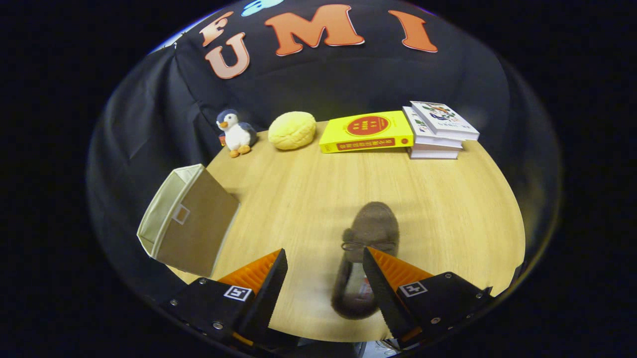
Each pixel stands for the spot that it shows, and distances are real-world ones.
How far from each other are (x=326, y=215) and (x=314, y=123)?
0.359m

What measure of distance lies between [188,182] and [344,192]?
0.355 m

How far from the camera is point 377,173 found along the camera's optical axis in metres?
0.383

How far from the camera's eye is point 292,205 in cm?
38.7

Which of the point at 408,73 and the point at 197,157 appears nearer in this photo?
the point at 408,73

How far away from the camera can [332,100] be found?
62.0 cm

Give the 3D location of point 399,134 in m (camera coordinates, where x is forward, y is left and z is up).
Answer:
(0.370, -0.198, 0.151)

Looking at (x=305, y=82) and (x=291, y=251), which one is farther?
(x=305, y=82)

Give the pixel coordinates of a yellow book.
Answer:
(367, 132)

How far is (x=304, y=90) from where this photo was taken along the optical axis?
0.608 metres

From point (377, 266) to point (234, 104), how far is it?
1.043 m

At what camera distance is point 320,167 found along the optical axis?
1.476 feet

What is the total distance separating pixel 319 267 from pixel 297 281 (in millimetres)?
54

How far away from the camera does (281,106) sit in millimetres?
705

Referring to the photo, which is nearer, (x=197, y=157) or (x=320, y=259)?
(x=320, y=259)

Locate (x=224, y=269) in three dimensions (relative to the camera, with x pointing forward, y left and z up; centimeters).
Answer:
(29.3, 23.9, -23.6)

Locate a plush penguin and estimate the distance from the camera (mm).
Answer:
(236, 132), 574 mm

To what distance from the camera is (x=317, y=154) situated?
492 mm

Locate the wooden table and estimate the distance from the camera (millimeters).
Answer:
(298, 189), 416 millimeters

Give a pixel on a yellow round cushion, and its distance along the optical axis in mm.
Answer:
[292,130], 480 mm

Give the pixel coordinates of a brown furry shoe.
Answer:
(369, 233)

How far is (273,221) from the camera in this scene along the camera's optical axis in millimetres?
370

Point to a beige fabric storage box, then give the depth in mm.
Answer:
(191, 223), 259 mm
